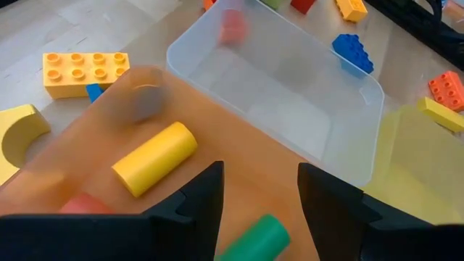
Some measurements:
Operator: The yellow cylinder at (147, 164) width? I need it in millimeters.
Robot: About 29 millimeters.
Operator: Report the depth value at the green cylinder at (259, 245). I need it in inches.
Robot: About 6.8 inches.
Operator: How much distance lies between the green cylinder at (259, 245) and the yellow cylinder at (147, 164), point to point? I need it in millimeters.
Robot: 102 millimeters
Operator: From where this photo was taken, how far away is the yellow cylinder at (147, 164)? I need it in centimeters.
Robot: 17.0 centimeters from the camera.
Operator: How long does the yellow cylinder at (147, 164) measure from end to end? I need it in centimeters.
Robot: around 6.0 centimeters
